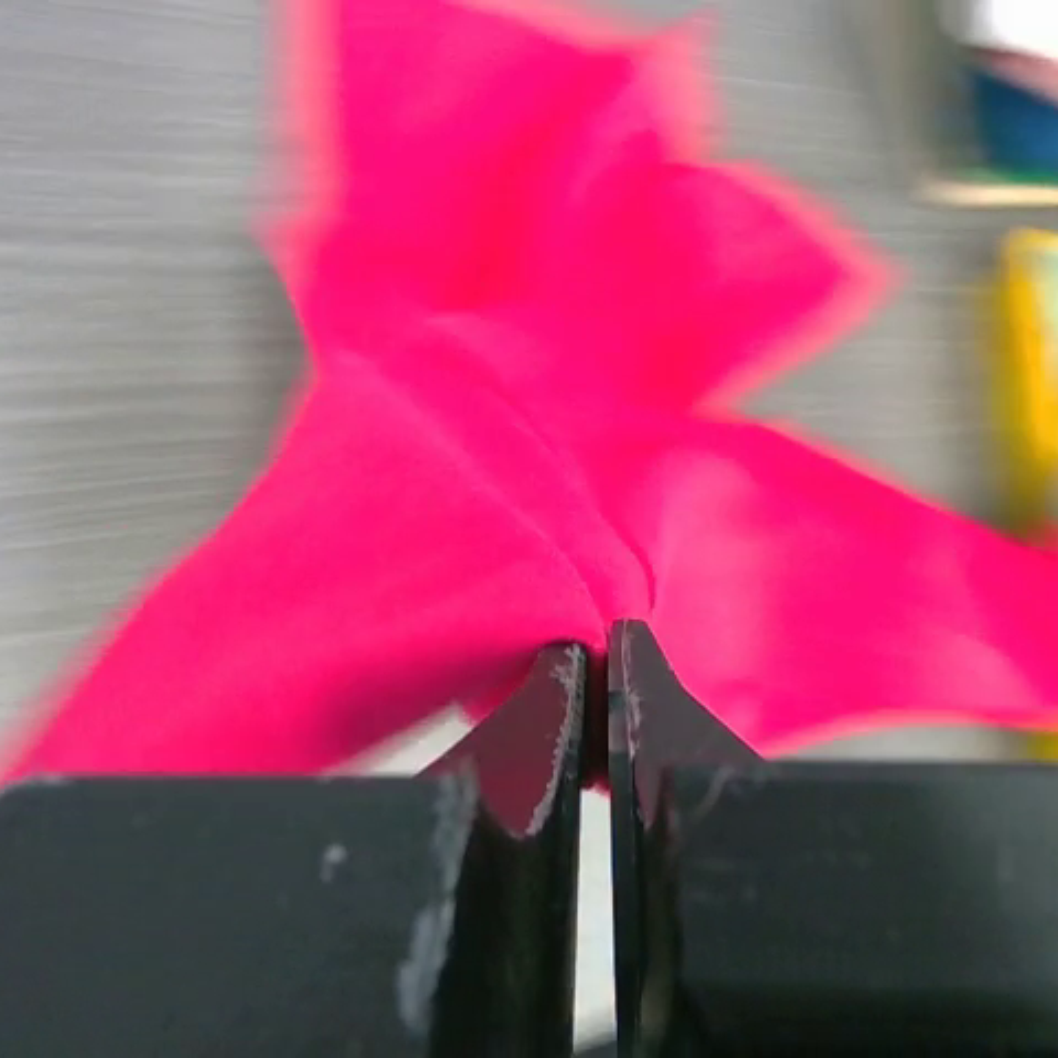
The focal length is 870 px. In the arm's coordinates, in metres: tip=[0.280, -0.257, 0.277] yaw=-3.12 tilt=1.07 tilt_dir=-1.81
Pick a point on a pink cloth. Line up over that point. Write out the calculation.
Pink cloth: at (536, 292)
Going straight down, the gripper lands at: (356, 645)
Gap right in the image ≈ 0.082 m
Gap up in the image ≈ 0.176 m
Image right, in the arm's axes = (cos(yaw), sin(yaw)) = (cos(-3.12), sin(-3.12)) = (-1.000, -0.022)
Image up, in the arm's axes = (-sin(yaw), cos(yaw)) = (0.022, -1.000)
Move = gap right × image right + gap up × image up = 0.082 × (-1.000, -0.022) + 0.176 × (0.022, -1.000) = (-0.078, -0.178) m
Target = tip + move = (0.280, -0.257) + (-0.078, -0.178) = (0.202, -0.435) m
Length of the move = √((-0.078)² + (-0.178)²) = 0.194 m
Already lined up (within 0.02 m)? 0.194 ≥ 0.02, so no
